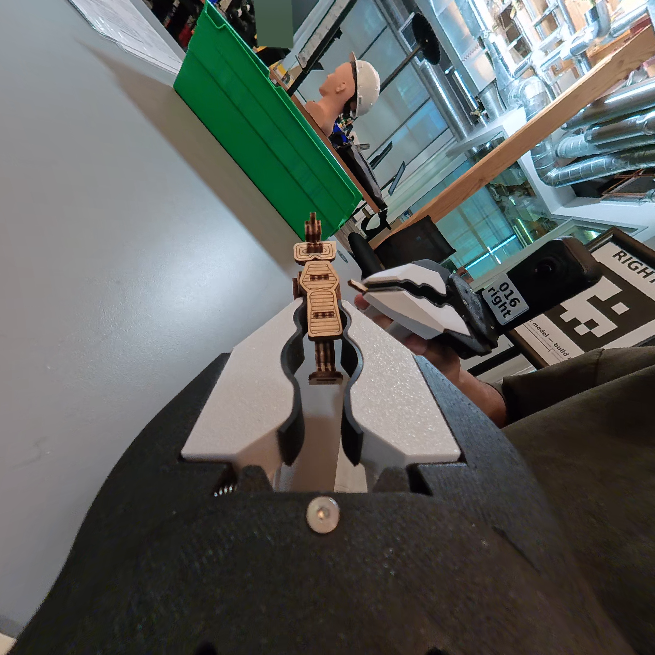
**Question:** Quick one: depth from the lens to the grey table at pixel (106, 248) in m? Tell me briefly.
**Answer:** Looks like 0.15 m.

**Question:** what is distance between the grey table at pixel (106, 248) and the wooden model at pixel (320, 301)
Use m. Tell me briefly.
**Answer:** Somewhere around 0.12 m.

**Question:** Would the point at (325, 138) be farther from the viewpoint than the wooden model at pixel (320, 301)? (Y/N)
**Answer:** Y

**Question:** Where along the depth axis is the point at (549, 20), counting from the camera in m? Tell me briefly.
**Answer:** Close to 3.07 m.

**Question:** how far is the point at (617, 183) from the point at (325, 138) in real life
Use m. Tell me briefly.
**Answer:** Best guess: 3.55 m.

